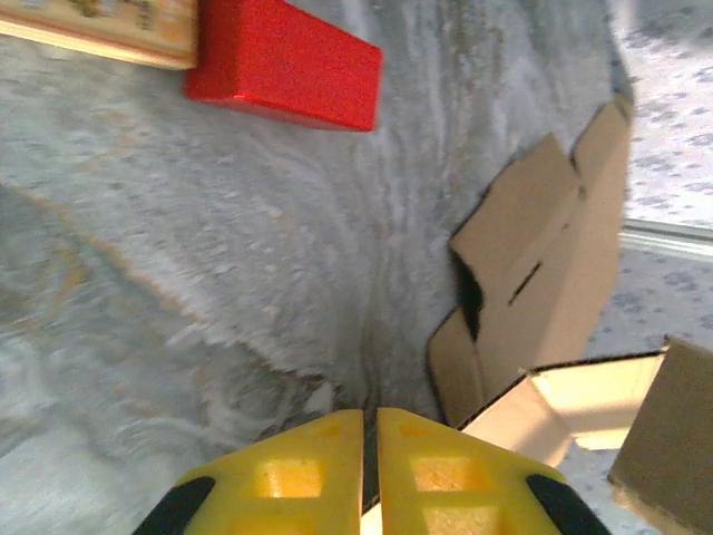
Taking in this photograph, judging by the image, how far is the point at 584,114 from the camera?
43.8 centimetres

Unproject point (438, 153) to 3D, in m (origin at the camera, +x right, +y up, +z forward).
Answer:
(0.044, 0.066, 0.253)

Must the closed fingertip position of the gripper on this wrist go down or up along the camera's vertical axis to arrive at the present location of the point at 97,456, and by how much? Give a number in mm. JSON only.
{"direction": "down", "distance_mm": 27}

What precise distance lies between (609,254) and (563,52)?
35.4cm

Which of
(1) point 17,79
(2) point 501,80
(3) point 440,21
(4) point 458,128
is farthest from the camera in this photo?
(2) point 501,80

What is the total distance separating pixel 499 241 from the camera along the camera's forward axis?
0.305 meters

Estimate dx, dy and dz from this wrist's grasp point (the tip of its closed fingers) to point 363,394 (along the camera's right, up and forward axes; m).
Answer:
(0.000, -0.037, 0.158)

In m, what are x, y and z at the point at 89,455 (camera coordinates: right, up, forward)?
(-0.088, -0.060, 0.139)

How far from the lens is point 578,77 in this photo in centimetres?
40.2

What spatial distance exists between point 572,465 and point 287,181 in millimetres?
752

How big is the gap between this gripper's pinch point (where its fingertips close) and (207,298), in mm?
91

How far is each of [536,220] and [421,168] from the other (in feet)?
0.438

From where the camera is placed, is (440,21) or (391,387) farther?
(391,387)

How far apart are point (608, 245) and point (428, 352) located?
0.425 m

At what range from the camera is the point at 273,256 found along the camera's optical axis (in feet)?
0.585

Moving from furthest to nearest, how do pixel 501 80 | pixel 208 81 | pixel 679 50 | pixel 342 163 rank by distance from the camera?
pixel 679 50, pixel 501 80, pixel 342 163, pixel 208 81

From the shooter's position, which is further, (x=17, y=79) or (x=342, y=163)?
(x=342, y=163)

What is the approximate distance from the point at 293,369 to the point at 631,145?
24.38 inches

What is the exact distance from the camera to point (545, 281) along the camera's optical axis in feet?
1.317

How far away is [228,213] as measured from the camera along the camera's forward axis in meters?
0.158

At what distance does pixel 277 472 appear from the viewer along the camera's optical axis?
0.232 feet

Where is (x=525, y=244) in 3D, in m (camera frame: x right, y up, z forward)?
(0.120, 0.017, 0.322)

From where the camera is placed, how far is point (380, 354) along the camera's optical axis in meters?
0.255

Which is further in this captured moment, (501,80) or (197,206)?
(501,80)

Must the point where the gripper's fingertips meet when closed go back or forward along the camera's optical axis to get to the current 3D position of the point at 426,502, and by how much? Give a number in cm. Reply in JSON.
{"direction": "back", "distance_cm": 3.6}

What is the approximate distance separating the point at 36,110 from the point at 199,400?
0.109 m

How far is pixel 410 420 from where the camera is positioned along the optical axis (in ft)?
0.271
